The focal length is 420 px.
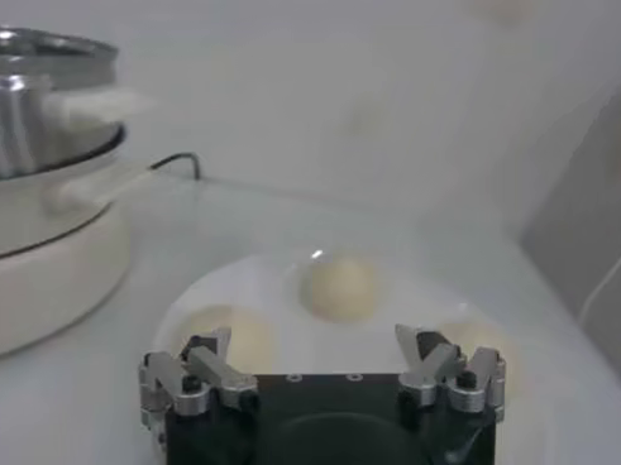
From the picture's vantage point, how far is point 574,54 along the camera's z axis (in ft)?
1.912

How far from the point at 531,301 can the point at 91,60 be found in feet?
1.779

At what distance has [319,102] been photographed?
63.3cm

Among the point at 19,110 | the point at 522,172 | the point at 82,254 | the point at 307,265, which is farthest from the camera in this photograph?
the point at 522,172

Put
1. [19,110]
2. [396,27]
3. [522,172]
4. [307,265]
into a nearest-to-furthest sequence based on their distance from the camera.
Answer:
[19,110] < [307,265] < [396,27] < [522,172]

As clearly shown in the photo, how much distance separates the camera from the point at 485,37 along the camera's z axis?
1.909 ft

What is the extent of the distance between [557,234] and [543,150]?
0.467 feet

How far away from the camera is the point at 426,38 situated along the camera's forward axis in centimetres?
58.7

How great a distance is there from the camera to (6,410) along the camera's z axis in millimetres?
290

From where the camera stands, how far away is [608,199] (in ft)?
2.148

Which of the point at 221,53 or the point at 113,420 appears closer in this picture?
the point at 113,420

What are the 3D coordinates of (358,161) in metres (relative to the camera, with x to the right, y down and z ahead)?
(0.075, -0.112, 0.664)

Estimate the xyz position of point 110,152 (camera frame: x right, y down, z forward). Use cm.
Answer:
(-16.4, -6.6, 33.7)

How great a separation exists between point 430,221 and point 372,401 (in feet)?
1.900

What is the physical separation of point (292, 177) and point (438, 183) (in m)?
0.231

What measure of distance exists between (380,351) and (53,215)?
0.980 ft

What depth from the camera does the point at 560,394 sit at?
1.260ft

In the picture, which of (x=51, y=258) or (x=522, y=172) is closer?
(x=51, y=258)

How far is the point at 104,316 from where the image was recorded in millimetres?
393

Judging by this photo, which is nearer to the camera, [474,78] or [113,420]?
[113,420]

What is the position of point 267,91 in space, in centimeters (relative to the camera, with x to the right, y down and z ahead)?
(-6.5, -21.2, 63.2)

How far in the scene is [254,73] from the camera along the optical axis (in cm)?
62.2

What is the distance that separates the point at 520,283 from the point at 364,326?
0.274m
